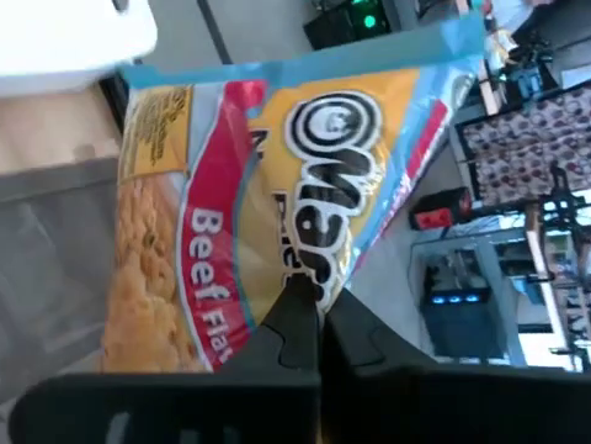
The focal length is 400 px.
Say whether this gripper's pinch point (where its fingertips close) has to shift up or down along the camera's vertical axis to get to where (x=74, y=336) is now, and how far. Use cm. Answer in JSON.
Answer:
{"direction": "down", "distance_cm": 6.3}

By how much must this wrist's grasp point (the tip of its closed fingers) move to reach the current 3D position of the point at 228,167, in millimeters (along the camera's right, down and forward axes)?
(-22, -35, 6)

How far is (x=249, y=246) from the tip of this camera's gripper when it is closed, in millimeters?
20

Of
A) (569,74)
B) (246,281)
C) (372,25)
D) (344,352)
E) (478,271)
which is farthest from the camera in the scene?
(569,74)

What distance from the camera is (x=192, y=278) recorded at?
0.11 metres

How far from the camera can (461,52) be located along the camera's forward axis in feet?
0.36

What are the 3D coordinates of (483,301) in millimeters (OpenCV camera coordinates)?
(1225, 522, 2680)

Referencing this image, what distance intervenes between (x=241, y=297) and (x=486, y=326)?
9.924 ft

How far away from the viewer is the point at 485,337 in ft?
9.19

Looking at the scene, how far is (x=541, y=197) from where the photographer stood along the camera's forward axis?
2.93 metres

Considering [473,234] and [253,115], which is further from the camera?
[473,234]

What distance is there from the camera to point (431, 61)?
0.364 ft

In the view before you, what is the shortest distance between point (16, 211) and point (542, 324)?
10.779 ft

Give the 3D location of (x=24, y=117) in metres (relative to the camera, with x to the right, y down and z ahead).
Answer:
(-0.201, -0.077, 0.277)

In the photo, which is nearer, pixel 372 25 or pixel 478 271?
pixel 372 25

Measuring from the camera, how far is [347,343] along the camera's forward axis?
0.225 feet

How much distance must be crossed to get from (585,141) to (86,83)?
4.59 m

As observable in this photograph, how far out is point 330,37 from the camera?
7.734 feet

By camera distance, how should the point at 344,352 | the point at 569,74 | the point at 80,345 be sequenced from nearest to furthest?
the point at 344,352 < the point at 80,345 < the point at 569,74

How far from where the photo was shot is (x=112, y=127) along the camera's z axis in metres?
0.34

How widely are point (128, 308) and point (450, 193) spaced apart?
3246 millimetres

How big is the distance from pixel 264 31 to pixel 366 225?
2.21 m

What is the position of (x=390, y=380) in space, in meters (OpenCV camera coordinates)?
(0.013, 0.021, 0.054)

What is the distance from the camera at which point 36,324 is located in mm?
254

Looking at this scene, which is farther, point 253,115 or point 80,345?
point 80,345

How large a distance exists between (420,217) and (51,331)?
290.4cm

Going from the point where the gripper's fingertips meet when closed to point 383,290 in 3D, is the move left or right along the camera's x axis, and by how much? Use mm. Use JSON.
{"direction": "right", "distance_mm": 542}
